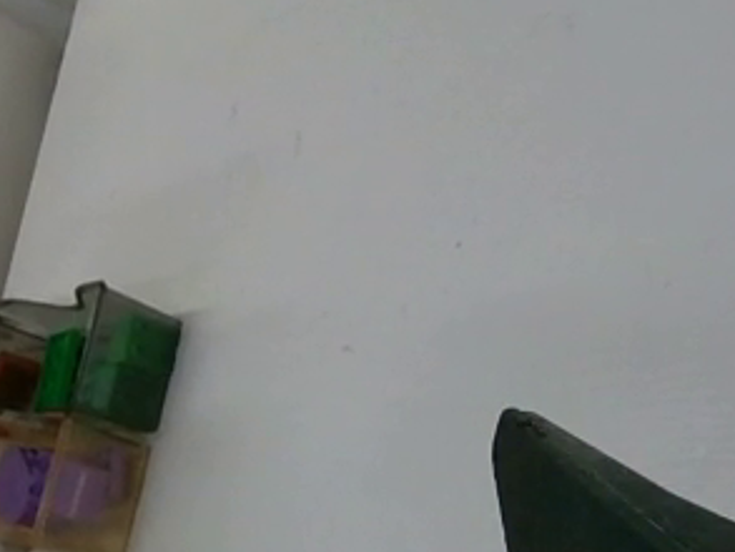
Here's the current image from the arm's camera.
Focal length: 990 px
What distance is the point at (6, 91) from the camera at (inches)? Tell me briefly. Somewhere near 37.0 inches.
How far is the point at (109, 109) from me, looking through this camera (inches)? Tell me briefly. Roughly 31.7 inches.
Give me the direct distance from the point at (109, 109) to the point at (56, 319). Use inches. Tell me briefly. Around 8.5 inches, point to point.
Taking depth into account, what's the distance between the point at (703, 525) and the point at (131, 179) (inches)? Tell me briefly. I'd say 26.3 inches.
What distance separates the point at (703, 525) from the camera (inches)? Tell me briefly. 4.0 inches.
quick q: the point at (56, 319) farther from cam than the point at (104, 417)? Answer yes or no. Yes
